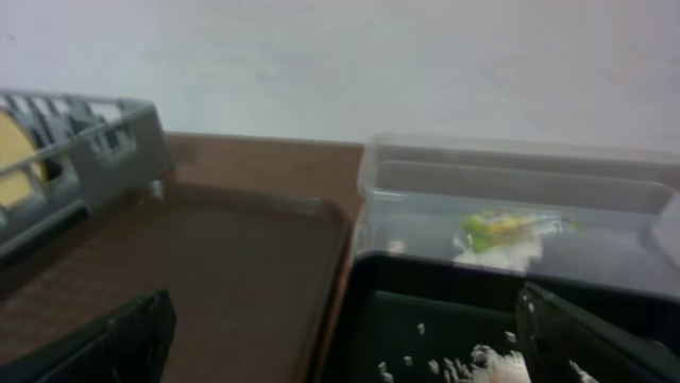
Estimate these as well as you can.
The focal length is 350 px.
depth from camera for the black tray located at [409, 292]
(Unit: millimeters) Digits only. Answer: 314
By how much, and which way, is the black tray located at [409, 292] off to the side of the gripper (millimeters)? Answer: right by 65
